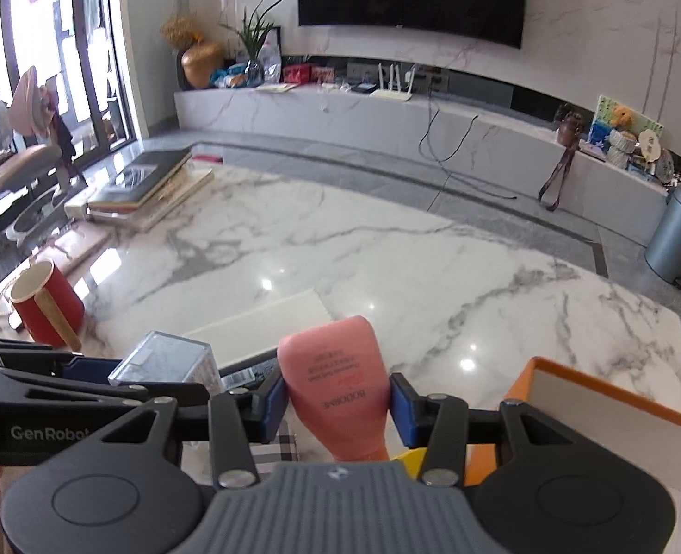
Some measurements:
the cup at pixel x=44, y=304 z-depth	28.0 cm
est. distance the cup at pixel x=44, y=304 to the surface at x=134, y=357	24.3 cm
the tube at pixel x=340, y=387 z-depth	12.3 cm
point-to-point distance the surface at x=143, y=89–the tube at pixel x=340, y=387	283.5 cm
dist the surface at x=296, y=186 to the surface at x=479, y=378	45.7 cm
the surface at x=212, y=412 camera range	8.2 cm
the surface at x=296, y=186/the surface at x=598, y=355 closer to camera	The surface at x=598, y=355
